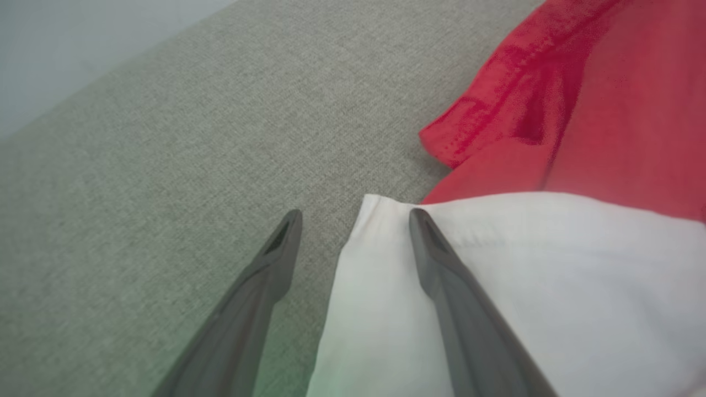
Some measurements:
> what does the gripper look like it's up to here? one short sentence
It seems to be picking up or moving a piece of fabric.
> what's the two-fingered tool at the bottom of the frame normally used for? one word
Gripping
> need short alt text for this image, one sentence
Two dark gripper fingers reach toward red and white fabric on a grey textured surface.
> Find the distance between the spot at pixel (160,305) and the camera. Answer in a sentence.
In camera coordinates, the spot at pixel (160,305) has a depth of 11.9cm.
> Find the depth of the spot at (192,165). Answer in a sentence.
The picture puts the spot at (192,165) at a depth of 15.7cm.
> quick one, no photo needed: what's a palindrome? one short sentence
A palindrome is a word or phrase that reads the same forwards and backwards.
